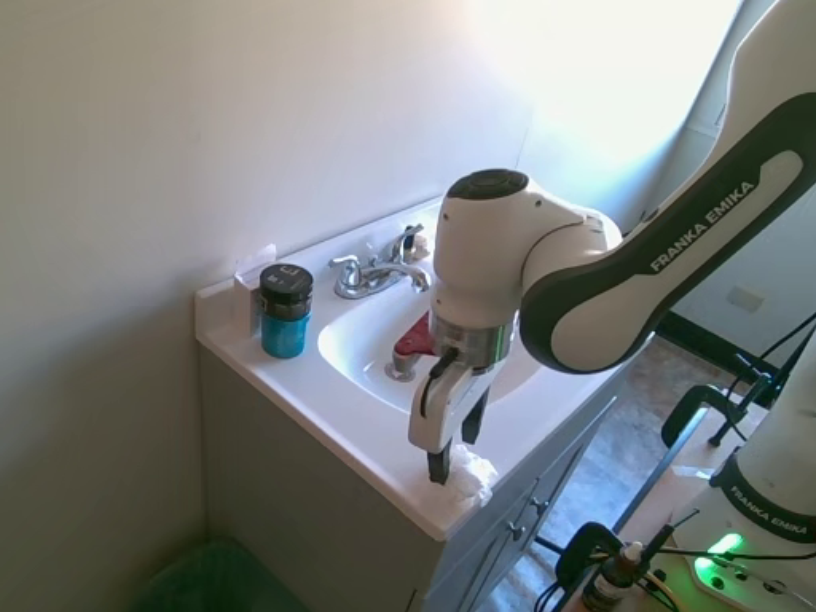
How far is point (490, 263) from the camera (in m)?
0.552
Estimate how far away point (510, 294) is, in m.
0.584
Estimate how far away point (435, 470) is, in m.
0.718
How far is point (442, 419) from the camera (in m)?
0.608
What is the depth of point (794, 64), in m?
0.415
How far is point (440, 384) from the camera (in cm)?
60.7
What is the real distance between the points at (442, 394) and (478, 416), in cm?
17.7
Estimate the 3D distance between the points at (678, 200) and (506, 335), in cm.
20.3
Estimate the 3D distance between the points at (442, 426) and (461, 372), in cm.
5.8
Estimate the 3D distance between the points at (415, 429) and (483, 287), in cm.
15.7
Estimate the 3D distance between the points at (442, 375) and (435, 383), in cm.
1.4
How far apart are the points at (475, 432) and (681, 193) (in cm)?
39.4
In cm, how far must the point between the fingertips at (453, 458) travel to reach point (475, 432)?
4.4
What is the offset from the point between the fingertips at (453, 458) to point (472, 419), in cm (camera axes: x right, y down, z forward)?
2.4, -4.7, 0.3
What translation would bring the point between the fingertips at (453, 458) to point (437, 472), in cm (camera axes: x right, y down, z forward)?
-2.6, 1.1, -4.8
